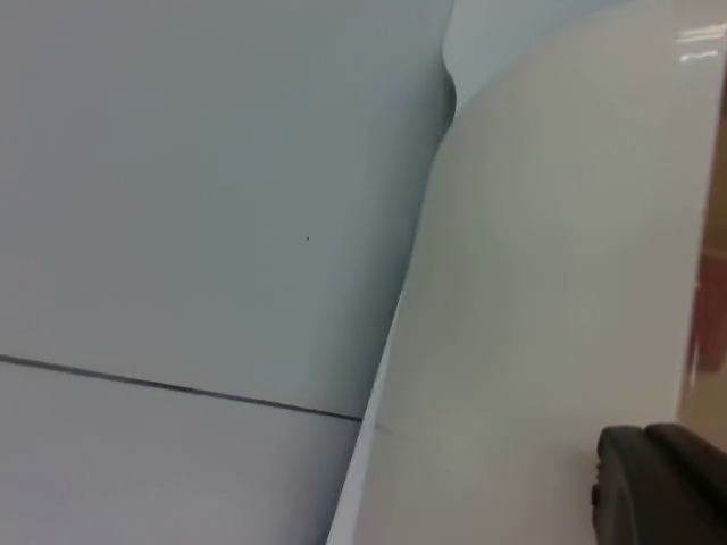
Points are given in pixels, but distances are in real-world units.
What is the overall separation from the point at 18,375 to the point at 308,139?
220 mm

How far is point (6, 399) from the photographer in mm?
320

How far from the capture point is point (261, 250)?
0.432 metres

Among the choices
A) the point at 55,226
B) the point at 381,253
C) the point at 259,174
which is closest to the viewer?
the point at 55,226

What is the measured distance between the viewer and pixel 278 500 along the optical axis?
0.490 metres

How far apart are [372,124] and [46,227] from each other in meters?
0.248

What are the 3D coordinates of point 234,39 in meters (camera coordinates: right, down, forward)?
(-0.073, -0.135, 0.384)

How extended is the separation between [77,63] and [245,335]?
0.185m

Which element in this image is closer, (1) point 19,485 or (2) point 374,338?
(1) point 19,485

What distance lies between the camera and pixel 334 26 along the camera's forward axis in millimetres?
446

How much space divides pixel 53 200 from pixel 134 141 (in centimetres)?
5.0

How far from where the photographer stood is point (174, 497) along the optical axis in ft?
1.355

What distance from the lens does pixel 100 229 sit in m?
0.341

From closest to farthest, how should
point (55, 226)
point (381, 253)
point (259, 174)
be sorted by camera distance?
point (55, 226)
point (259, 174)
point (381, 253)

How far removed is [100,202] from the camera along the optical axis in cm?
33.8

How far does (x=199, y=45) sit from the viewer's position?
0.367 meters

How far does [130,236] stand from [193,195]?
44 mm

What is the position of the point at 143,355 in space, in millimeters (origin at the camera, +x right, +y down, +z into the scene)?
(-120, 38, 376)

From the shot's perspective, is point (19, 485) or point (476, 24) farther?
point (476, 24)

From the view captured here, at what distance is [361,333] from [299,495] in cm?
12.7

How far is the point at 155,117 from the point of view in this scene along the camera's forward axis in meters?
0.353

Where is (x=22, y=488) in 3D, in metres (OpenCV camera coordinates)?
(-0.164, 0.097, 0.334)

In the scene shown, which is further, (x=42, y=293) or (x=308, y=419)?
(x=308, y=419)
